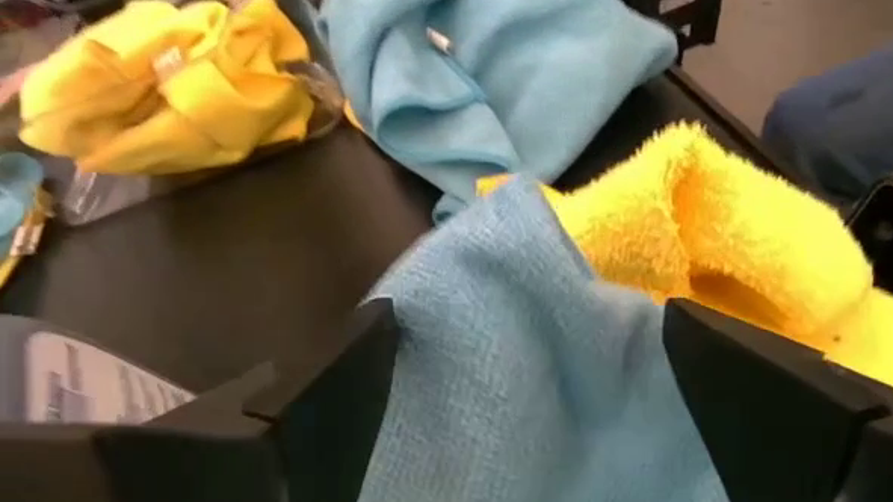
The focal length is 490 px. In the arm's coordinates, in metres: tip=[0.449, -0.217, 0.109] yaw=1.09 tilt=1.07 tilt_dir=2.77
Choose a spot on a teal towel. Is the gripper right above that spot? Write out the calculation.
Teal towel: at (514, 362)
Spot straight below the gripper: (534, 336)
Offset right in the image ≈ -0.004 m
Offset up in the image ≈ -0.005 m
Image right, in the arm's axes = (cos(yaw), sin(yaw)) = (cos(1.09), sin(1.09)) = (0.462, 0.887)
Image up, in the arm's axes = (-sin(yaw), cos(yaw)) = (-0.887, 0.462)
Move = offset right * image right + offset up * image up = -0.004 * (0.462, 0.887) + (-0.005) * (-0.887, 0.462) = (0.003, -0.006) m
Goal = tip + move = (0.449, -0.217) + (0.003, -0.006) = (0.452, -0.223) m
Distance to move = sqrt(0.003^2 + (-0.006)^2) = 0.007 m
Lined up (within 0.02 m)? 0.007 < 0.02, so yes
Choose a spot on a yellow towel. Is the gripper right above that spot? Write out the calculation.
Yellow towel: at (726, 239)
Spot straight below the gripper: (534, 336)
Offset right in the image ≈ 0.057 m
Offset up in the image ≈ 0.038 m
Image right, in the arm's axes = (cos(yaw), sin(yaw)) = (cos(1.09), sin(1.09)) = (0.462, 0.887)
Image up, in the arm's axes = (-sin(yaw), cos(yaw)) = (-0.887, 0.462)
Move = offset right * image right + offset up * image up = 0.057 * (0.462, 0.887) + 0.038 * (-0.887, 0.462) = (-0.007, 0.068) m
Goal = tip + move = (0.449, -0.217) + (-0.007, 0.068) = (0.442, -0.149) m
Distance to move = sqrt((-0.007)^2 + 0.068^2) = 0.068 m
Lined up (within 0.02 m)? 0.068 >= 0.02, so no
